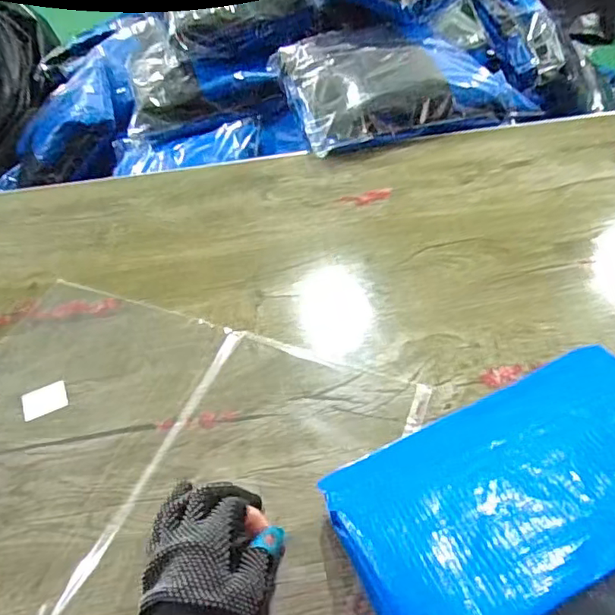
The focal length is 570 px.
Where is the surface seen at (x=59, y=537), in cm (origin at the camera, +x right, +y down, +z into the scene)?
(-19.6, 18.2, 44.8)

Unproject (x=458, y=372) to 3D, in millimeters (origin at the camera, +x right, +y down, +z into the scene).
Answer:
(139, 59, 519)

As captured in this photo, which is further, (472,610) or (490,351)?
(490,351)

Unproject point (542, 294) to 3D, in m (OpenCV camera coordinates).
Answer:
(0.238, -0.013, 0.572)

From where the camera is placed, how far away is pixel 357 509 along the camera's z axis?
37.9 cm

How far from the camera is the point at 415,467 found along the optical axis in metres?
0.406

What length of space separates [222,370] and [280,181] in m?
0.282

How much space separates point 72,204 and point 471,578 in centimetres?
62.6

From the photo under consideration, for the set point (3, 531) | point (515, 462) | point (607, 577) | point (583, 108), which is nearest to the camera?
point (607, 577)

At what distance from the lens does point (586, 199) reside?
0.653 metres

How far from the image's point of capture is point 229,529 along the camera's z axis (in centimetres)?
39.3

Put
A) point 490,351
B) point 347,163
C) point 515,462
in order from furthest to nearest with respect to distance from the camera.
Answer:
point 347,163
point 490,351
point 515,462

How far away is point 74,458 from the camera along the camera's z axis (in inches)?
19.30

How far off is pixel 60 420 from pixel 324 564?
0.896ft

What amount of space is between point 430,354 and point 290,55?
529mm

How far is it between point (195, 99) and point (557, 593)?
0.843m

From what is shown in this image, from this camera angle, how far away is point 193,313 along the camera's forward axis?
0.586 metres

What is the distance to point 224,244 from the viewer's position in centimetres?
64.8

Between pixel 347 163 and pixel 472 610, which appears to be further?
pixel 347 163

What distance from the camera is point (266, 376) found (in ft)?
1.736

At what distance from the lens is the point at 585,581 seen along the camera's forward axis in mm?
308

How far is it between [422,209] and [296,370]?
0.829 ft

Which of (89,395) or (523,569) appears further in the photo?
(89,395)
